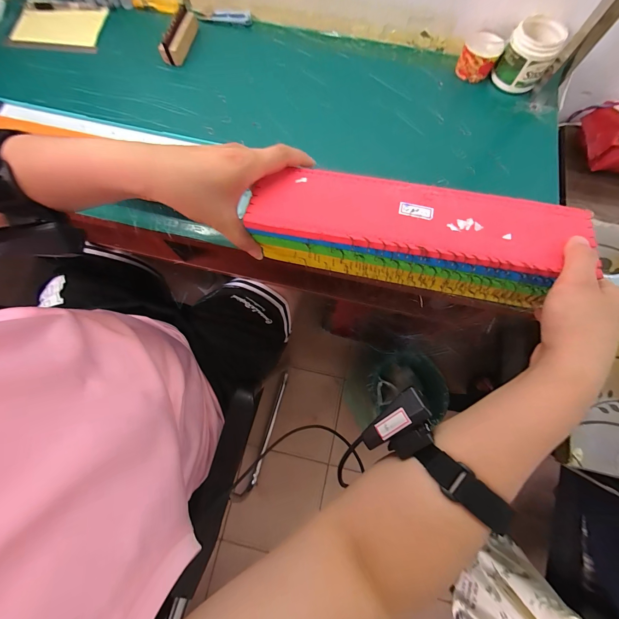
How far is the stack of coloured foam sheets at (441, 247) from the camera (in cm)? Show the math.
Edges: (254, 187), (594, 245)
Real size ≈ 39.7 cm
Size in pixels = sqrt((594 - 254)^2 + (245 - 187)^2) = 345 px
Focal length ≈ 280 px
Distance from the camera = focal length * real size / size in pixels = 280 * 39.7 / 345 = 32.2 cm
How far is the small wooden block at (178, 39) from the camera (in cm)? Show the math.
Edges: (191, 11), (166, 64)
Real size ≈ 10.0 cm
Size in pixels = sqrt((191 - 166)^2 + (64 - 11)^2) = 59 px
Distance from the camera = focal length * real size / size in pixels = 280 * 10.0 / 59 = 47.5 cm
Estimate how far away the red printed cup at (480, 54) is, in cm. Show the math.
Edges: (490, 32), (469, 82)
Real size ≈ 8.9 cm
Size in pixels = sqrt((490 - 469)^2 + (82 - 32)^2) = 54 px
Distance from the camera = focal length * real size / size in pixels = 280 * 8.9 / 54 = 46.1 cm
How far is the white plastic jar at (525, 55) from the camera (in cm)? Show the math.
Edges: (548, 17), (508, 93)
Real size ≈ 13.6 cm
Size in pixels = sqrt((548 - 508)^2 + (93 - 17)^2) = 86 px
Distance from the camera = focal length * real size / size in pixels = 280 * 13.6 / 86 = 44.3 cm
